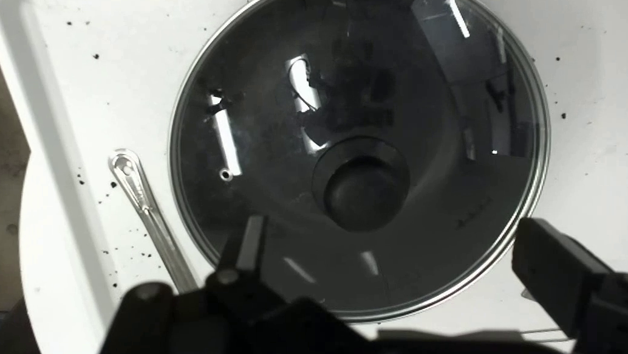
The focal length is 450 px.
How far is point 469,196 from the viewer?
0.315m

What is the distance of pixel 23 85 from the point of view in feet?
1.274

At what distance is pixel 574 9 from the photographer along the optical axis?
1.199 feet

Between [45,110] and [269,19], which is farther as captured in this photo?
[45,110]

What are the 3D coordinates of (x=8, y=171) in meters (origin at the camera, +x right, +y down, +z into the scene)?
(-0.995, -0.017, 1.432)

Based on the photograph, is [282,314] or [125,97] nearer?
[282,314]

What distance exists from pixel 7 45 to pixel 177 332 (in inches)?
15.19

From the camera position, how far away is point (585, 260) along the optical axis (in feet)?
0.429

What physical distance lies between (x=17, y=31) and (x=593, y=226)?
0.561 metres

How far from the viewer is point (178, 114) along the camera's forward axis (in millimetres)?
294

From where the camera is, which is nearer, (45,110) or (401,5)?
(401,5)

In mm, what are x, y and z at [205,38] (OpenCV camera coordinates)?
(-95, -121, 389)

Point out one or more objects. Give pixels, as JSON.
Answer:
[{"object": "glass lid", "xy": [354, 108]}]

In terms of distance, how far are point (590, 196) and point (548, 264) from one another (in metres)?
0.344

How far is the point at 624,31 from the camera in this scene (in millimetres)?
372

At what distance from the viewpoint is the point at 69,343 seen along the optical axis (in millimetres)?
504

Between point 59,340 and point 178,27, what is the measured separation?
38.1cm

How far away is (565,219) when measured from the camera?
0.436 metres
